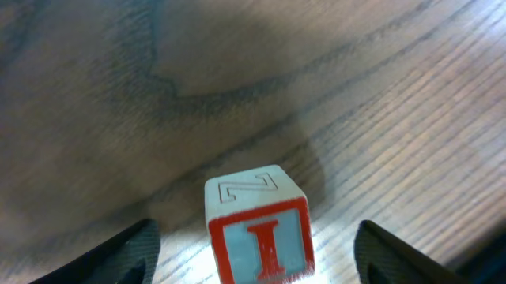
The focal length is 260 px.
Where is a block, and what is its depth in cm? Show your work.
Pixel: (257, 211)
Edge pixels: (211, 237), (308, 218)
Size in pixels = √((308 − 211)² + (237 − 218)²) = 99 px
Physical size ≈ 2.8 cm
Distance from the camera = focal length × physical size ÷ size in pixels = 260 × 2.8 ÷ 99 = 7.4 cm
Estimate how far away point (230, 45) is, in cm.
8.9
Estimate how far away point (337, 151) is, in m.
0.107
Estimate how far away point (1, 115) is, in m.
0.080
